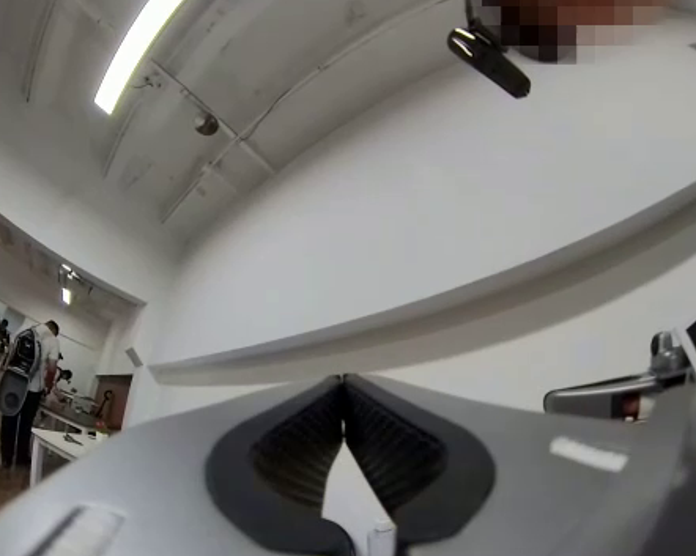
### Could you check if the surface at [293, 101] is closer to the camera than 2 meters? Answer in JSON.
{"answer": true}

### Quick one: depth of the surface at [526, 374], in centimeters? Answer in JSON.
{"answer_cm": 56.7}

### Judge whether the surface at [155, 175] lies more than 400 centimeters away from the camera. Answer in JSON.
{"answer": false}

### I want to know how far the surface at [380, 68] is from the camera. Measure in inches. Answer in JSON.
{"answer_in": 50.8}

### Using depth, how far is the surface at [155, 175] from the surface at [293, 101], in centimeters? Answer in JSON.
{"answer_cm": 182.2}

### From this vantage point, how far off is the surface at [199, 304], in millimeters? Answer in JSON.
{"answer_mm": 1569}

